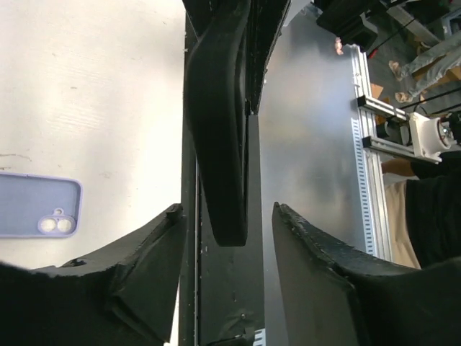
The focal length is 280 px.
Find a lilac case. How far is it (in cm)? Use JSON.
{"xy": [40, 207], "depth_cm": 34.5}
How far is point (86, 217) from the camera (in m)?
0.371
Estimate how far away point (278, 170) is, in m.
0.581
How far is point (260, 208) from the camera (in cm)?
53.5
